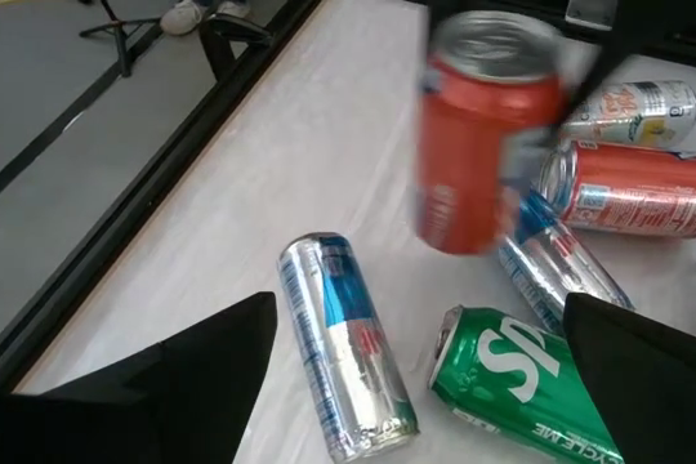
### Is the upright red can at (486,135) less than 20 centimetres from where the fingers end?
Yes

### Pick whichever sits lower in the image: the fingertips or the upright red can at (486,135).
The fingertips

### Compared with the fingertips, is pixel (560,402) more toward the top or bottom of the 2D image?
Bottom

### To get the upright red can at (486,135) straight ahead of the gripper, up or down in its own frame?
Up

